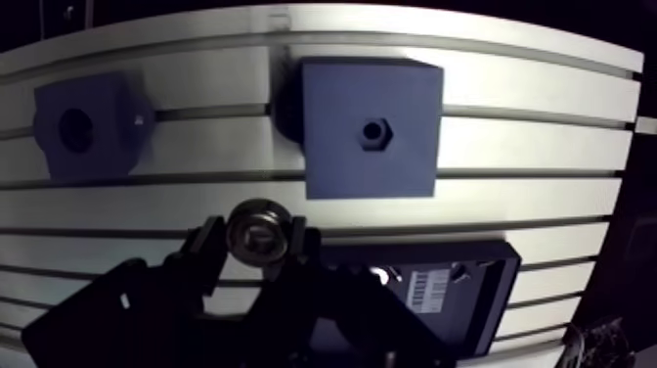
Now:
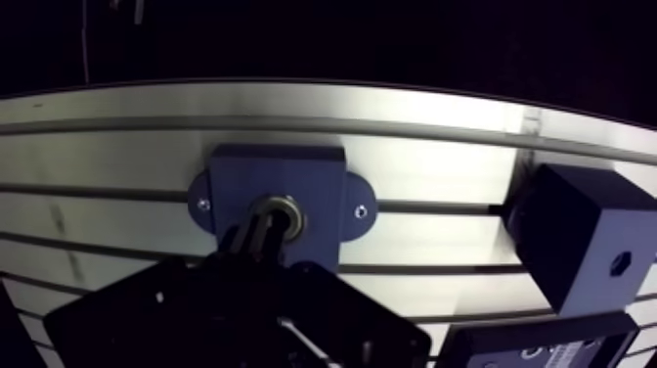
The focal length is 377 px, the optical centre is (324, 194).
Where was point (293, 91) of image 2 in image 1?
[85, 36]
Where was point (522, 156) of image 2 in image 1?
[276, 52]
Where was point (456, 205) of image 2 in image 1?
[226, 110]
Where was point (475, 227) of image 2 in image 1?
[249, 129]
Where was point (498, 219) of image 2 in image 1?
[268, 119]
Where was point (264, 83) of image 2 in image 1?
[68, 35]
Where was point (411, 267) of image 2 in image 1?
[202, 177]
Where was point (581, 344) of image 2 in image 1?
[447, 277]
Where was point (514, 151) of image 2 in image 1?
[266, 49]
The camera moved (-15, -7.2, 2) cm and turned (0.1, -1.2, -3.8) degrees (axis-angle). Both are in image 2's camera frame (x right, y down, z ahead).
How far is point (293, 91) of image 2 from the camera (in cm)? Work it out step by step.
Same point in image 1: (85, 36)
Lens distortion: too large to triangulate
Depth by eye: about 20.6 cm
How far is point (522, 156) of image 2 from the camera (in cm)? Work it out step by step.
Same point in image 1: (276, 52)
Lens distortion: too large to triangulate
Depth by eye: about 22.0 cm
